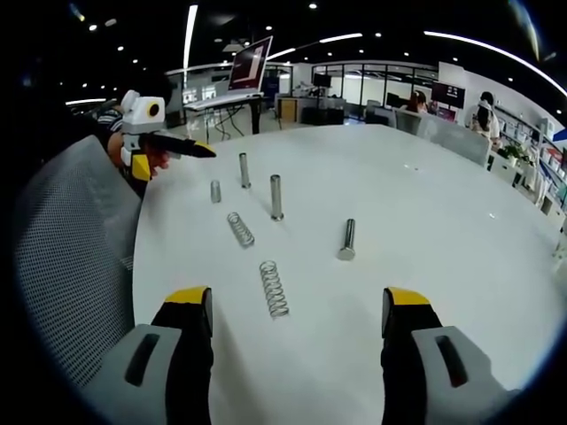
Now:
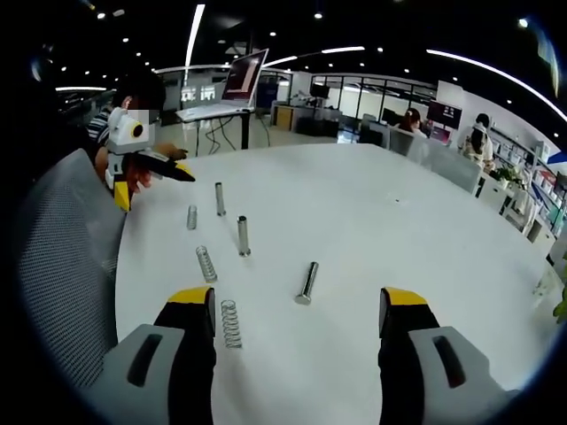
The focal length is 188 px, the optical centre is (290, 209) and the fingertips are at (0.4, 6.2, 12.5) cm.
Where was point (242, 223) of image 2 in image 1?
[275, 182]
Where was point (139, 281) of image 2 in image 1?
[161, 259]
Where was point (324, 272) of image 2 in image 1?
[361, 228]
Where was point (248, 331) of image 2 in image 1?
[293, 294]
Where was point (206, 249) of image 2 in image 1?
[238, 215]
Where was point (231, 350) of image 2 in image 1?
[276, 318]
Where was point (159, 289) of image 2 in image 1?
[183, 266]
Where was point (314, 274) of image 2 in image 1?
[353, 229]
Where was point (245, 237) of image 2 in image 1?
[279, 199]
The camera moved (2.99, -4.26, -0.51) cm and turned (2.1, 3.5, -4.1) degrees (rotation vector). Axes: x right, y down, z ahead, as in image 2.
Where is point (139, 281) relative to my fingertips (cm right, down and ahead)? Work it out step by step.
Same point in image 1: (161, 259)
Lens distortion: too large to triangulate
Depth by eye ≈ 17.5 cm
Right of the camera ≈ -20.1 cm
Down from the camera ≈ 9.5 cm
From the fingertips = (right, down, depth) - fingertips = (-20.1, 9.5, 17.5) - (0.4, 6.2, 12.5) = (-20.5, 3.3, 5.0) cm
Would closing now pinch that exact spot? no
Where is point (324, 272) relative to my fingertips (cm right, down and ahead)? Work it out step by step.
Same point in image 1: (361, 228)
Lens distortion: small
Corrected for the turn = (361, 228) rotated by (-2.1, -3.5, 4.1) degrees = (347, 239)
Shift in y = 239 - 272 = -33 px
Pixels from centre = 239 - 209 = 30 px
Depth = (focal length × move down - pixels from centre × move ahead) / shift = (188 × (-4.26) - 30 × (-0.51)) / (-33) = (-800.88 - (-15.3)) / (-33) = -785.58 / (-33) = 23.8 cm
Right of the camera ≈ 4.5 cm
Down from the camera ≈ 8.4 cm
From the fingertips = (right, down, depth) - fingertips = (4.5, 8.4, 23.8) - (0.4, 6.2, 12.5) = (4.1, 2.2, 11.3) cm
Would closing now pinch that exact spot? no
